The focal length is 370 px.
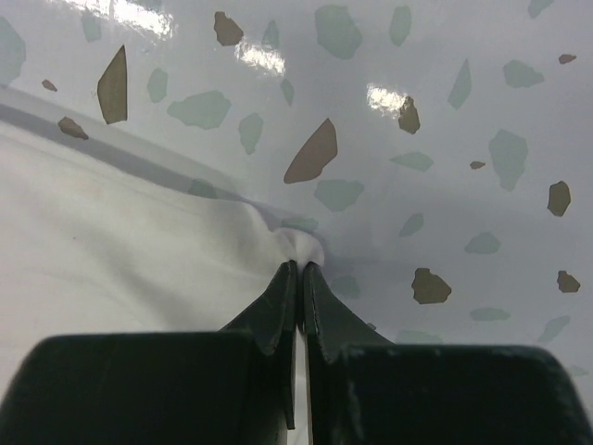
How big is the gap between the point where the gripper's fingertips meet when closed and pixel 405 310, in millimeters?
49

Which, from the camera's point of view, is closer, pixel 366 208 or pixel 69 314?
pixel 366 208

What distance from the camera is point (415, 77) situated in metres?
0.122

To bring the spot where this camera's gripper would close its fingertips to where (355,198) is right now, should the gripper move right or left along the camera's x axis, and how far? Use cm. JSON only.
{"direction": "right", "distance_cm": 2.1}

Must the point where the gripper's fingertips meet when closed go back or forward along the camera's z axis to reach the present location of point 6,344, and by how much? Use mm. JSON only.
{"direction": "forward", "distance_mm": 24}

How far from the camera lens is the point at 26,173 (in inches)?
5.38

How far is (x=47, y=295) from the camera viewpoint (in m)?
0.160

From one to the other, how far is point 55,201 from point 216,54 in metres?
0.085

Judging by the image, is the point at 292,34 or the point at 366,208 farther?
the point at 366,208

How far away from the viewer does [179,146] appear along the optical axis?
0.442 ft

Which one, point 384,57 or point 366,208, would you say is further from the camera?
point 366,208

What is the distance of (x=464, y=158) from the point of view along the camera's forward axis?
132 mm

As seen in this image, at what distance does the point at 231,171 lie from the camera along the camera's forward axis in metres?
0.138

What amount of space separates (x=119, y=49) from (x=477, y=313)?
6.81 inches

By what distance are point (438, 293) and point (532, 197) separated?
2.05 inches

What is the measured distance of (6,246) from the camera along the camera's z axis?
151 millimetres

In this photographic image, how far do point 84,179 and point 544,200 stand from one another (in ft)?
0.573

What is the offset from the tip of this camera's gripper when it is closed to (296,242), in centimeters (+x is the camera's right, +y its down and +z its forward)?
(-0.2, -1.2, -0.4)

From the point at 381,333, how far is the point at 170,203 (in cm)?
10.5

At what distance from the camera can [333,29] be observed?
118 mm

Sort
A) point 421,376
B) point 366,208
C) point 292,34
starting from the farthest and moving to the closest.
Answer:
point 366,208
point 292,34
point 421,376

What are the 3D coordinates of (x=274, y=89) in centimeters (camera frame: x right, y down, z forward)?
(-1.0, -4.8, 12.6)

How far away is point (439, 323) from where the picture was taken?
159 mm

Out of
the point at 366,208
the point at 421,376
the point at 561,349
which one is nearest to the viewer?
the point at 421,376

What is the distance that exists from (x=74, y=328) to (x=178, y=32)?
0.450 feet

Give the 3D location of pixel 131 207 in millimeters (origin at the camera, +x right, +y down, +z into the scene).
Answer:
(-67, -8, 140)

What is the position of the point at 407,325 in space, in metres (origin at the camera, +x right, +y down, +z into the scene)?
(0.046, 0.043, 0.161)
